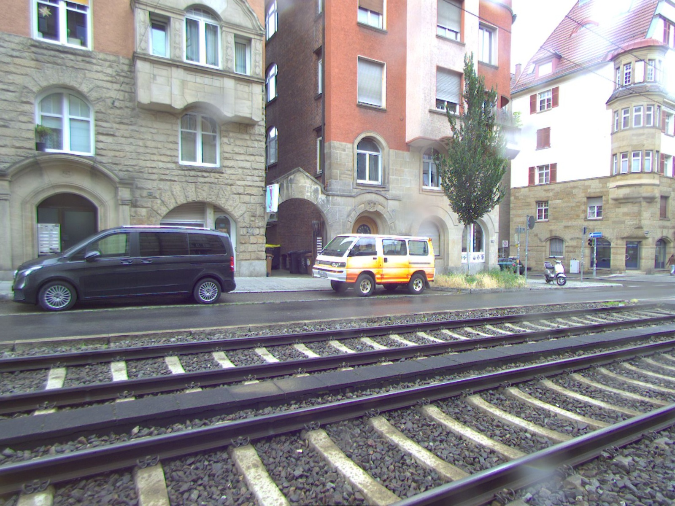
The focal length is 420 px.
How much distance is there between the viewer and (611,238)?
3306cm

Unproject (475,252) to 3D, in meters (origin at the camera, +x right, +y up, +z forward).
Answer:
(7.69, 0.03, 23.07)

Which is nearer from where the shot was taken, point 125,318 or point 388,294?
point 125,318

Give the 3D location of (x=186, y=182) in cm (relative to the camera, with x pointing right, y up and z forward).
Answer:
(-535, 240, 1481)

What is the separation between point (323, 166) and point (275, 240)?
6395 millimetres

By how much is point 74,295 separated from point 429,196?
15925 millimetres

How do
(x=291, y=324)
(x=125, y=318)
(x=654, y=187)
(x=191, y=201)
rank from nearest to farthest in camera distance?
(x=291, y=324), (x=125, y=318), (x=191, y=201), (x=654, y=187)

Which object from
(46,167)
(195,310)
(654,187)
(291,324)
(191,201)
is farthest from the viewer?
(654,187)

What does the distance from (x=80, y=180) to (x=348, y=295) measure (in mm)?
9158

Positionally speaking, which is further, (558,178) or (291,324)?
(558,178)

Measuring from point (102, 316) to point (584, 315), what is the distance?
1176cm

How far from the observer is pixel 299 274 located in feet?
55.6

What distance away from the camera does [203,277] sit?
10550 mm

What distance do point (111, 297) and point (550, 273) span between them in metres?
18.3

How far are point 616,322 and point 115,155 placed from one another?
1498 centimetres

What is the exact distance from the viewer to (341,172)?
18158 millimetres

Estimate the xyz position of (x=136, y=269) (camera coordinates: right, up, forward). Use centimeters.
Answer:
(-473, -37, 981)

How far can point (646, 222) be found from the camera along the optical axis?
32304mm

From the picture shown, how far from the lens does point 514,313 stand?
32.1ft

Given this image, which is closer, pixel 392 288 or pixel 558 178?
pixel 392 288

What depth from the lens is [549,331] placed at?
8.07 metres

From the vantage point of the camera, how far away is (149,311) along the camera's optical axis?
31.6ft

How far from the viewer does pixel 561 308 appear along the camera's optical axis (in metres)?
10.8
